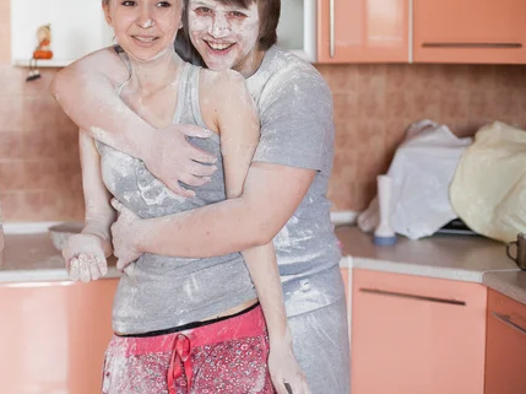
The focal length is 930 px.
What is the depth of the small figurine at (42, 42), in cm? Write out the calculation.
Endpoints: (42, 25), (43, 60)
True size ≈ 11.6 cm
Apparent size = sqrt((43 - 42)^2 + (60 - 25)^2) = 35 px
Depth = focal length * true size / apparent size = 930 * 11.6 / 35 = 308.2 cm
